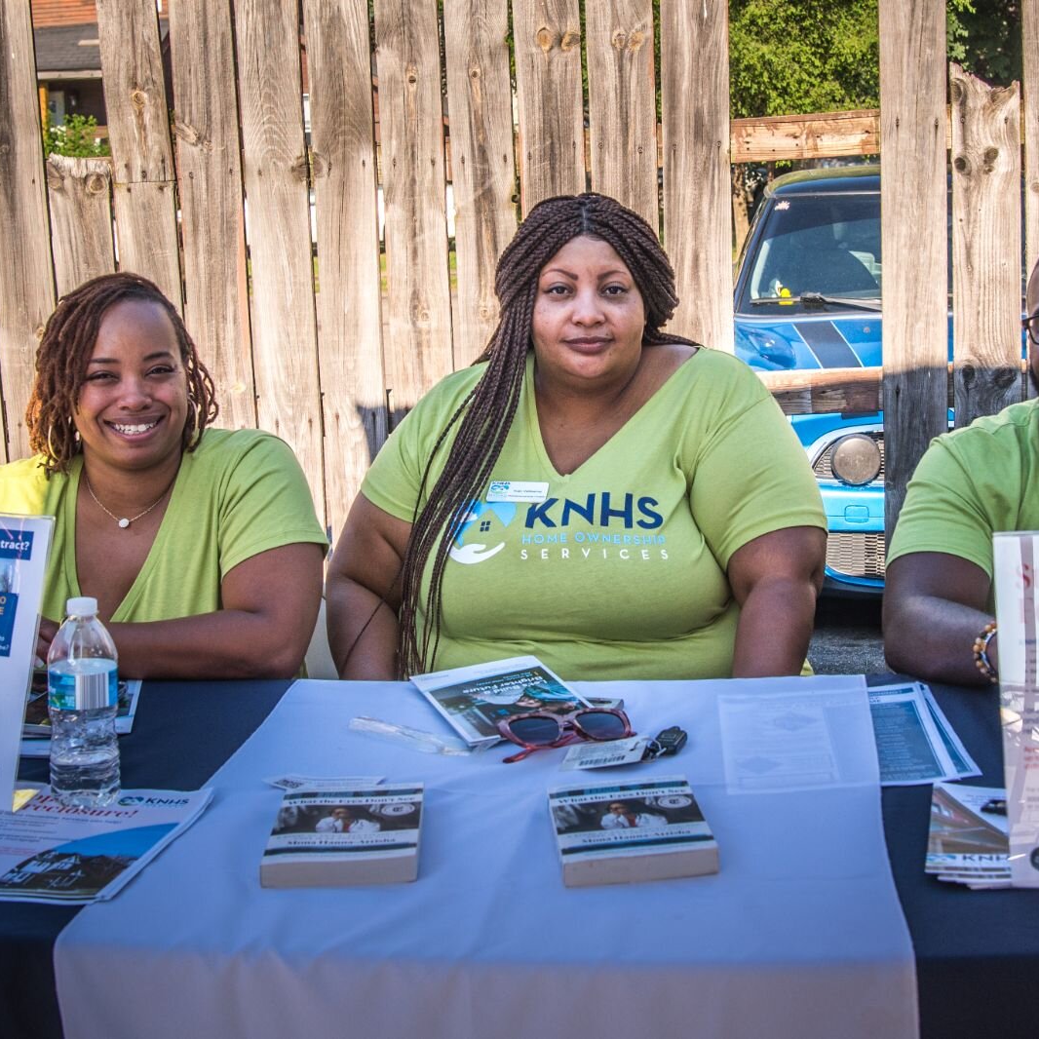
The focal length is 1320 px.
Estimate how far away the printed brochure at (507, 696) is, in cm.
213.5
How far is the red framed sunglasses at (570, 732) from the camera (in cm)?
193.4
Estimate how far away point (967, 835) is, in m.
1.521
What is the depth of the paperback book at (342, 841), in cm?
150.8
